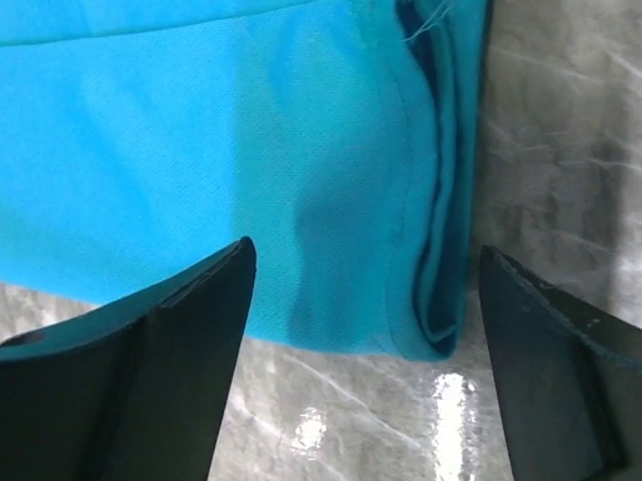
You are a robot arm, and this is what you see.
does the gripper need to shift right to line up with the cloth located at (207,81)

no

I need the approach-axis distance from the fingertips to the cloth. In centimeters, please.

6.6 cm

